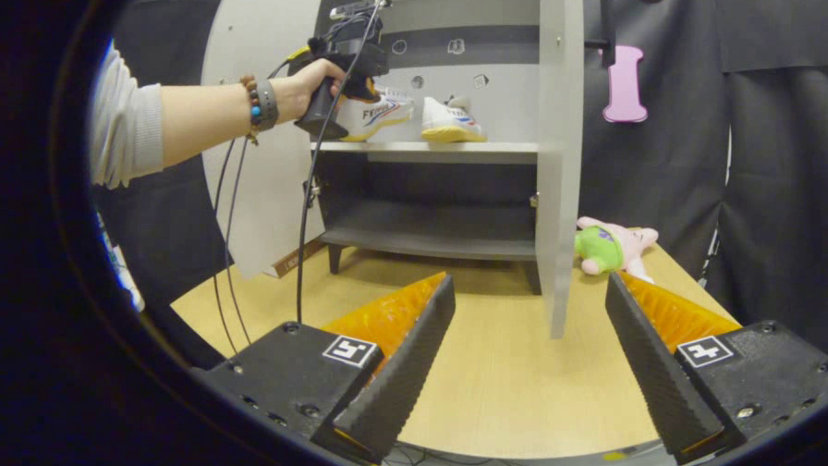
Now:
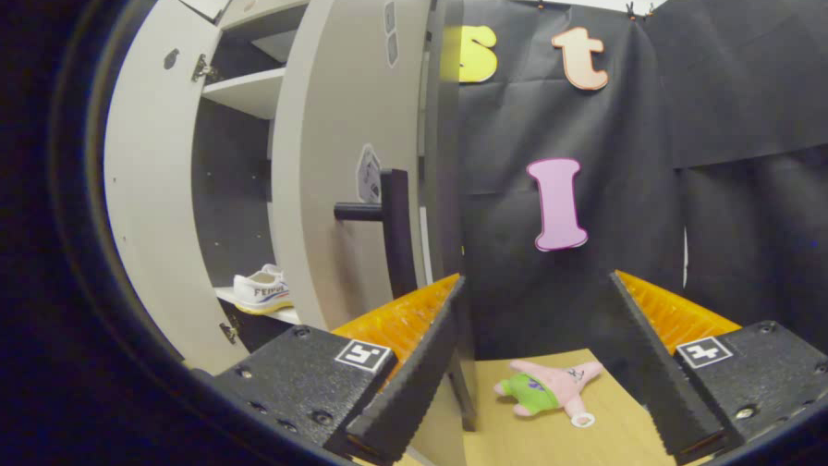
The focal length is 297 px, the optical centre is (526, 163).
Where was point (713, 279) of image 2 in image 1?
[752, 178]
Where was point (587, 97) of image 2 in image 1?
[649, 4]
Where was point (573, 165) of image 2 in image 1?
[637, 52]
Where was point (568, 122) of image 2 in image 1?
[633, 21]
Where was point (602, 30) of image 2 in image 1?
out of view
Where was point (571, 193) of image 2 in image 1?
[635, 75]
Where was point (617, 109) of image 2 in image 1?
[675, 17]
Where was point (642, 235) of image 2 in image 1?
[693, 125]
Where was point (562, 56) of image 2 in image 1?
out of view
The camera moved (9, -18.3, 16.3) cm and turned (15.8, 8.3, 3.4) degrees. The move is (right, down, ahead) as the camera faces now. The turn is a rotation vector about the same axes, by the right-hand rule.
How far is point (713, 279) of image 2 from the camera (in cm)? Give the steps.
Match in image 1: (752, 178)
Lens distortion: too large to triangulate
Depth by eye ≈ 77.5 cm
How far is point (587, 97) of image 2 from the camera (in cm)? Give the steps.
Match in image 1: (649, 4)
Lens distortion: too large to triangulate
Depth by eye ≈ 97.3 cm
